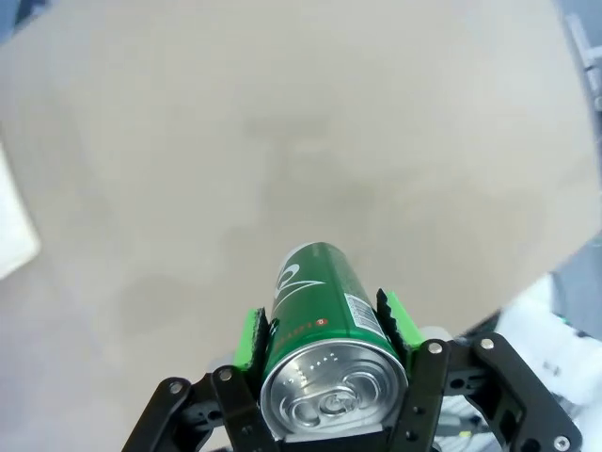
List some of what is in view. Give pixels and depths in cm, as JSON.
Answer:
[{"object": "table", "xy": [283, 141], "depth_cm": 33.7}, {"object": "can", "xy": [326, 325], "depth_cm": 10.5}]

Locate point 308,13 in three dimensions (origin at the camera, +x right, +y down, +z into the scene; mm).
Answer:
(8, -231, 311)

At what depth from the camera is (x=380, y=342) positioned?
9.8 centimetres

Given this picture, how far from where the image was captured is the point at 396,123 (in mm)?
351

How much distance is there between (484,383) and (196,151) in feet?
1.03

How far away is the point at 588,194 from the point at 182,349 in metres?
0.65

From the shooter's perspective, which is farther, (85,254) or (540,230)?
(540,230)

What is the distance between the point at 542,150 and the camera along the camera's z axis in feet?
1.28

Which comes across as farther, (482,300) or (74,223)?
(482,300)

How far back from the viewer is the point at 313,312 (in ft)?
0.38

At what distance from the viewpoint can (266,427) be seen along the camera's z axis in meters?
0.08

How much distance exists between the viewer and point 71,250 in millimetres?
319

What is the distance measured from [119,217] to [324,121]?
0.24 metres

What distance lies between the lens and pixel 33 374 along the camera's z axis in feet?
1.09

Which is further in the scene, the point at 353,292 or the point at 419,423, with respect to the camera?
the point at 353,292

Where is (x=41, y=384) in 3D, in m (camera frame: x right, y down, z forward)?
(-0.356, 0.210, 0.337)

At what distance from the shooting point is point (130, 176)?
1.042 feet

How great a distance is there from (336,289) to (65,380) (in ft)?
1.39
